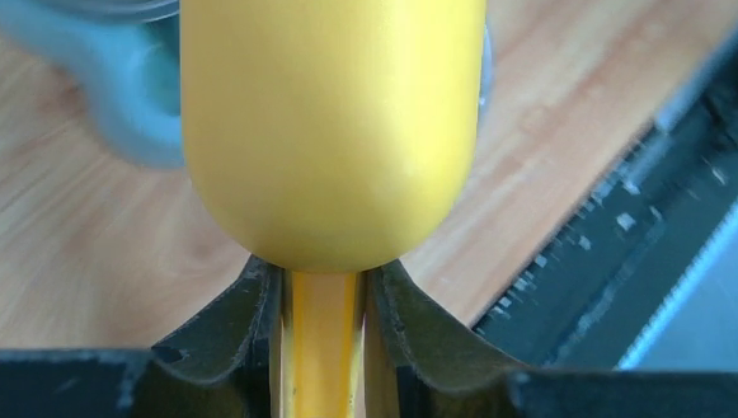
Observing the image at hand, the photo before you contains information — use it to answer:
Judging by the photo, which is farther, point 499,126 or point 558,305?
point 558,305

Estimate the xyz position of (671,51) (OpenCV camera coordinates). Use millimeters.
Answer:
(242, -127, 449)

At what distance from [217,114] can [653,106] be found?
1.443 feet

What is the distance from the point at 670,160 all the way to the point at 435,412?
475 mm

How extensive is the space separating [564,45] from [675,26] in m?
0.118

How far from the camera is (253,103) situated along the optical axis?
85 mm

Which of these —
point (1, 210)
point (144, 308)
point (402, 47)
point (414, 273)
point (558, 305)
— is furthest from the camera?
point (558, 305)

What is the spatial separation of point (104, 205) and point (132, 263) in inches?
1.35

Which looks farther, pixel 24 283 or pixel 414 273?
pixel 414 273

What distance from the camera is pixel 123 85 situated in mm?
232

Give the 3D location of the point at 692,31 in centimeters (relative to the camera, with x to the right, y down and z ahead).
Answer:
(26.5, -14.7, 45.8)

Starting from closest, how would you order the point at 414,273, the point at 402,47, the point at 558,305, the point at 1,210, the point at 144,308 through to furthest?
the point at 402,47 → the point at 1,210 → the point at 144,308 → the point at 414,273 → the point at 558,305

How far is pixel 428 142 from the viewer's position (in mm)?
92

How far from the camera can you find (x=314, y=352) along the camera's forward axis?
0.385ft

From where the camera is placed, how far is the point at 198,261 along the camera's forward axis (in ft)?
0.990

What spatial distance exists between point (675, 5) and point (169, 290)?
0.439m

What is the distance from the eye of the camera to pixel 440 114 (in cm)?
9.3

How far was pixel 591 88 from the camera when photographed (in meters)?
0.415

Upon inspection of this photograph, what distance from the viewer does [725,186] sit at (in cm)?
48.2

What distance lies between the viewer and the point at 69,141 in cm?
26.9

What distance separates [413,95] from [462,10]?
1.8 cm

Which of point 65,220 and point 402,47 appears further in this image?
point 65,220

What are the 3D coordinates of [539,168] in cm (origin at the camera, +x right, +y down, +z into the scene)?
(12.1, -2.9, 39.9)
